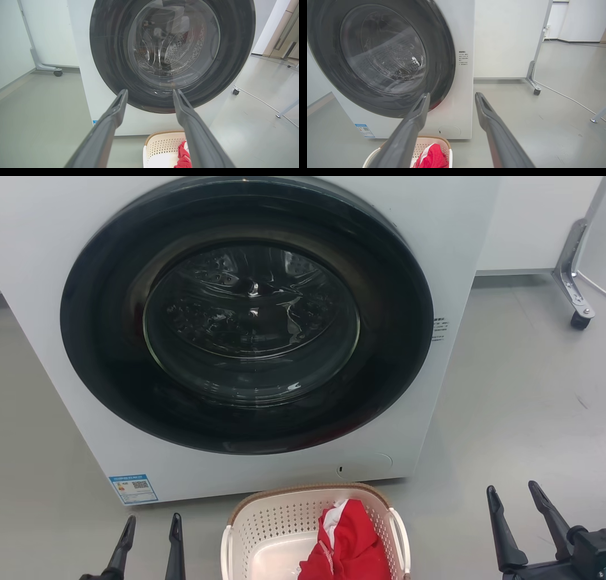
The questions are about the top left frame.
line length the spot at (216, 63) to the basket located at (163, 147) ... 421 millimetres
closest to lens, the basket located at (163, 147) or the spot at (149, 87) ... The spot at (149, 87)
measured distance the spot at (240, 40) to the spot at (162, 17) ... 254 millimetres
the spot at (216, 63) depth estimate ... 398 millimetres
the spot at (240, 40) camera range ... 348 millimetres
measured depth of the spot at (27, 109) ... 596 millimetres
